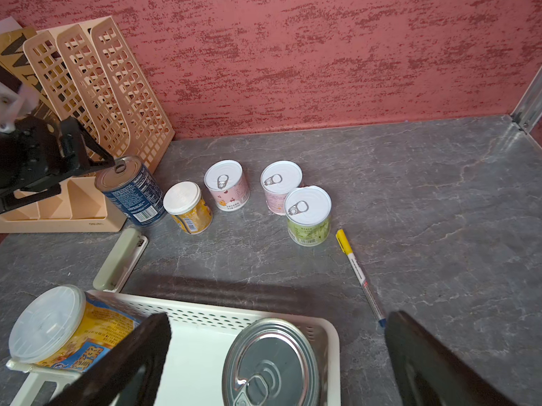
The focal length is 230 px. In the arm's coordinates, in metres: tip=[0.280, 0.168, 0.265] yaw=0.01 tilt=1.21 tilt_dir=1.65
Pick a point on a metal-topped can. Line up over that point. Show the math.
Metal-topped can: pixel (269, 370)
Where the gripper would land: (306, 376)
Gap right in the image ≈ -0.033 m
Gap up in the image ≈ 0.005 m
Image right, in the arm's axes = (cos(yaw), sin(yaw)) = (cos(0.01), sin(0.01)) = (1.000, 0.010)
Image up, in the arm's axes = (-sin(yaw), cos(yaw)) = (-0.010, 1.000)
Move = gap right × image right + gap up × image up = -0.033 × (1.000, 0.010) + 0.005 × (-0.010, 1.000) = (-0.033, 0.005) m
New position = tip + move = (0.280, 0.168) + (-0.033, 0.005) = (0.247, 0.173) m
Distance to move = √((-0.033)² + 0.005²) = 0.033 m
Already lined up (within 0.02 m)? 0.033 ≥ 0.02, so no
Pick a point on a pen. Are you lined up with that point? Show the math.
Pen: pixel (371, 298)
Where the gripper would land: (306, 376)
Gap right in the image ≈ 0.088 m
Gap up in the image ≈ 0.092 m
Image right, in the arm's axes = (cos(yaw), sin(yaw)) = (cos(0.01), sin(0.01)) = (1.000, 0.010)
Image up, in the arm's axes = (-sin(yaw), cos(yaw)) = (-0.010, 1.000)
Move = gap right × image right + gap up × image up = 0.088 × (1.000, 0.010) + 0.092 × (-0.010, 1.000) = (0.087, 0.093) m
New position = tip + move = (0.280, 0.168) + (0.087, 0.093) = (0.367, 0.261) m
Distance to move = √(0.087² + 0.093²) = 0.127 m
Lined up (within 0.02 m)? 0.127 ≥ 0.02, so no
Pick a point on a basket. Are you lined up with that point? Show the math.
Basket: pixel (207, 327)
Where the gripper would land: (306, 376)
Gap right in the image ≈ -0.141 m
Gap up in the image ≈ 0.064 m
Image right, in the arm's axes = (cos(yaw), sin(yaw)) = (cos(0.01), sin(0.01)) = (1.000, 0.010)
Image up, in the arm's axes = (-sin(yaw), cos(yaw)) = (-0.010, 1.000)
Move = gap right × image right + gap up × image up = -0.141 × (1.000, 0.010) + 0.064 × (-0.010, 1.000) = (-0.142, 0.063) m
New position = tip + move = (0.280, 0.168) + (-0.142, 0.063) = (0.138, 0.231) m
Distance to move = √((-0.142)² + 0.063²) = 0.155 m
Lined up (within 0.02 m)? 0.155 ≥ 0.02, so no
